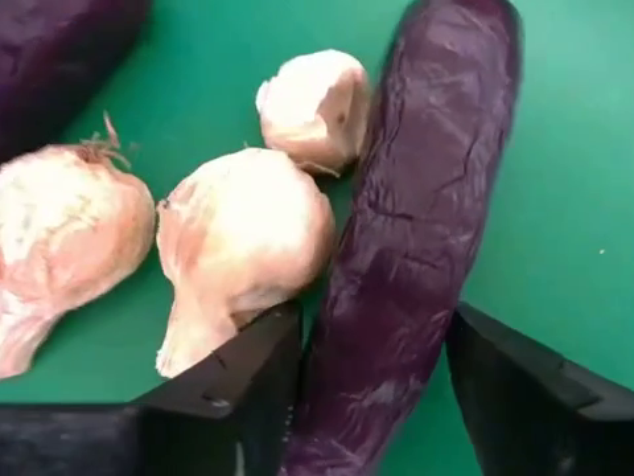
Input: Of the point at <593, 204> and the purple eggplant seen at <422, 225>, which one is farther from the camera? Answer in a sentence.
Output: I'd go with the point at <593, 204>.
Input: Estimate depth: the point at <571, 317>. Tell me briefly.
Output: 12.0 cm or so.
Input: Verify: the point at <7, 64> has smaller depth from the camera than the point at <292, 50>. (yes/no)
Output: Yes.
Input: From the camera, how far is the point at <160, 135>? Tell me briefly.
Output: Looks like 14.8 cm.
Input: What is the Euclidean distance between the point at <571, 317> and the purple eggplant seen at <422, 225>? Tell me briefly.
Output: approx 6.4 cm
